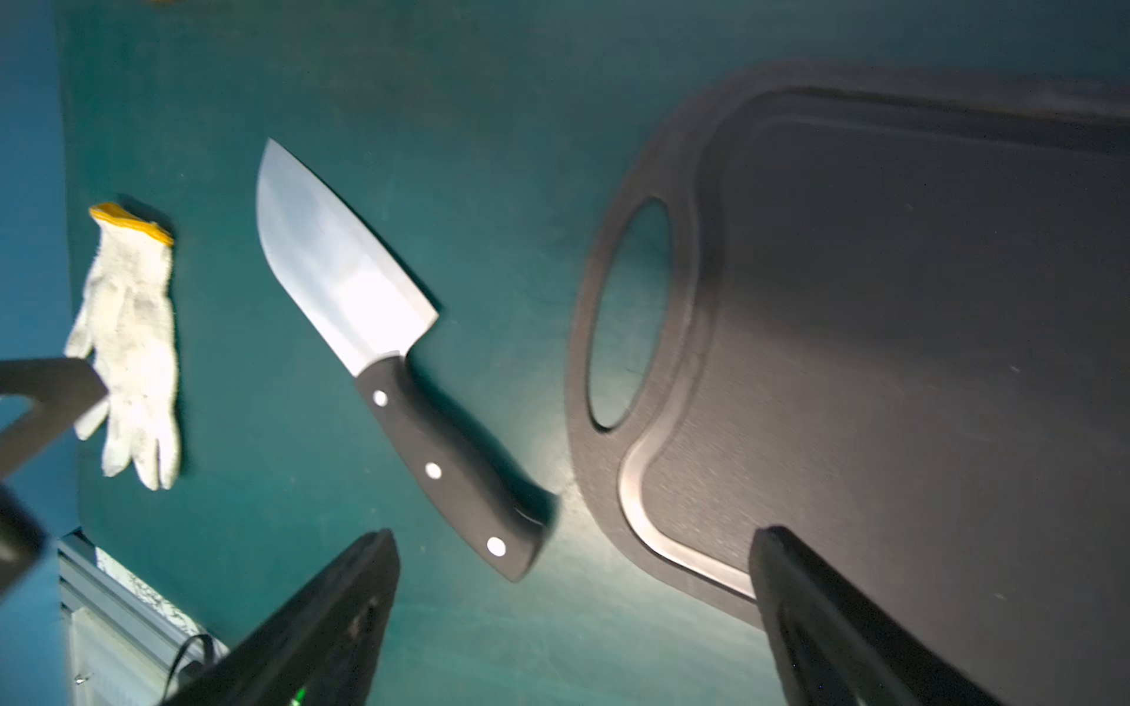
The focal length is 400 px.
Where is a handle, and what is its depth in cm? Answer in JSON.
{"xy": [519, 537], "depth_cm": 18.6}
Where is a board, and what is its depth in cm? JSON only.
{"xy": [917, 336], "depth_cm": 13.9}
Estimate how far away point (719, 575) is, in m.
0.171
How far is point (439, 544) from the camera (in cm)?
22.2
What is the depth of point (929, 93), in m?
0.132
